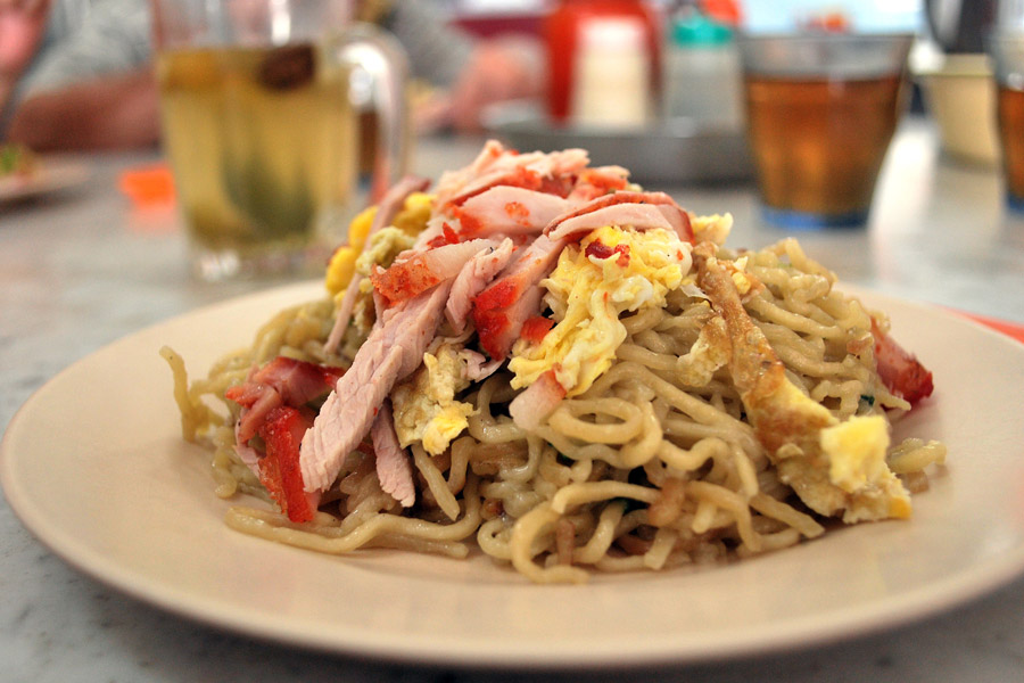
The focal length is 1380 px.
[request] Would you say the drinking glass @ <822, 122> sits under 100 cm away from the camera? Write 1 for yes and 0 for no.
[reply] 1
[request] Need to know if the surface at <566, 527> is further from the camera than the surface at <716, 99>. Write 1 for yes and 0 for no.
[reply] 0
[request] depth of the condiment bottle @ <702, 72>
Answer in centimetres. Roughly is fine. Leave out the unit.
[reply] 83
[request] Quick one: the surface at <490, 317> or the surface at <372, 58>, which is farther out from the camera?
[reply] surface at <372, 58>
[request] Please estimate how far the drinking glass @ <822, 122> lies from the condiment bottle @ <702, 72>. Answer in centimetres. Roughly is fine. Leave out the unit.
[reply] 25
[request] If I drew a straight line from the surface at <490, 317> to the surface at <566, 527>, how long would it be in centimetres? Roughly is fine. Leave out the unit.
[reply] 6
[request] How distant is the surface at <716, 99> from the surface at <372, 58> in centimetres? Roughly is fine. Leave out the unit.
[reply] 32
